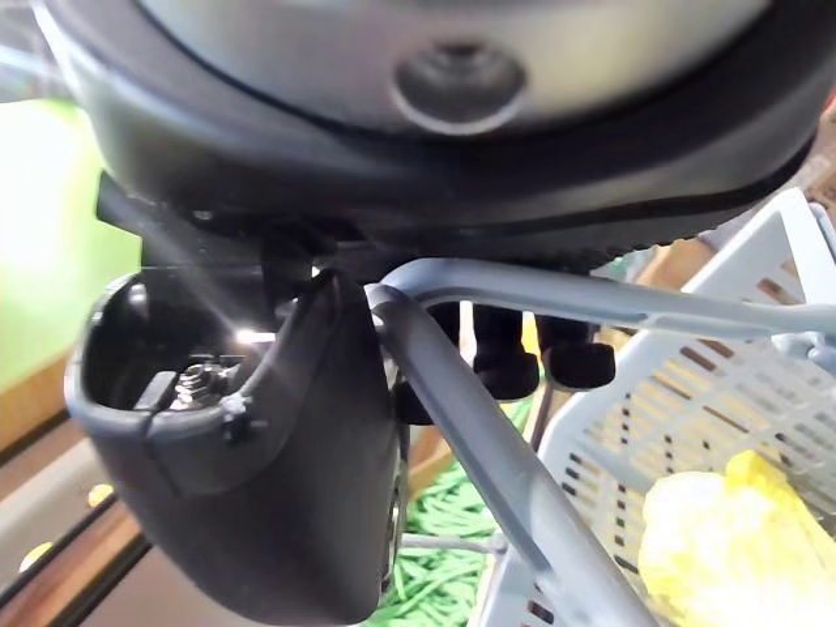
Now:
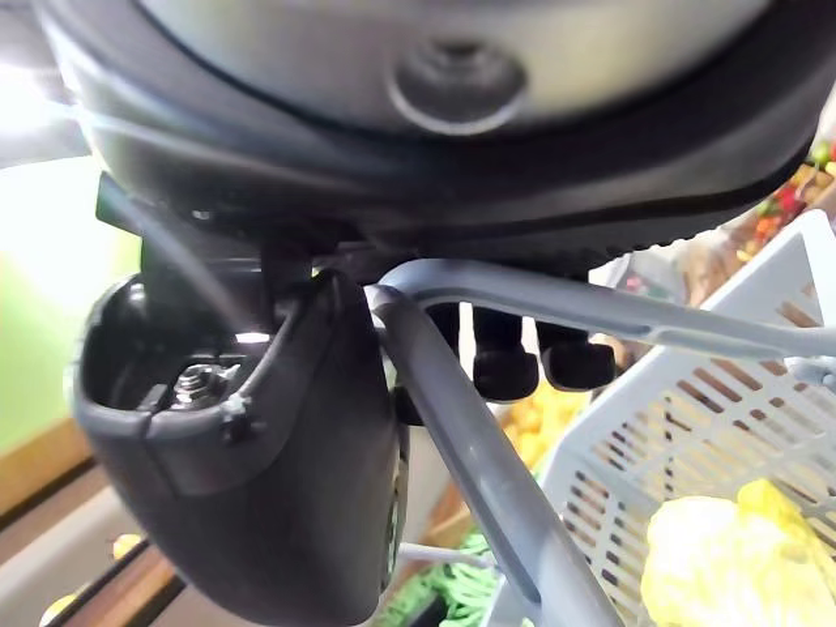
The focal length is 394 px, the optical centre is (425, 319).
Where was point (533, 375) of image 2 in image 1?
on the gripper
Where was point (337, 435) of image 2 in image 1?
on the gripper
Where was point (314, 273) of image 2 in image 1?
on the gripper
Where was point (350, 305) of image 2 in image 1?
on the gripper
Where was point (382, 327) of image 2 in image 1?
moved
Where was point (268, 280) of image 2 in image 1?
on the gripper
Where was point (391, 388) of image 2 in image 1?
on the gripper
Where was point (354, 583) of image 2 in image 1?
on the gripper
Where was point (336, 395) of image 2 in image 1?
on the gripper
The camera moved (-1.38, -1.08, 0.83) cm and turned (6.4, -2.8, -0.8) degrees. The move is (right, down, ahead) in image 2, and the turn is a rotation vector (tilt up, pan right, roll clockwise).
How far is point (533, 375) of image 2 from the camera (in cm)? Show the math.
Same point in image 1: it moves with the camera, so can't triangulate
Depth ≈ 12.3 cm
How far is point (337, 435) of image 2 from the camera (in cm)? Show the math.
Same point in image 1: it moves with the camera, so can't triangulate
Depth ≈ 6.4 cm
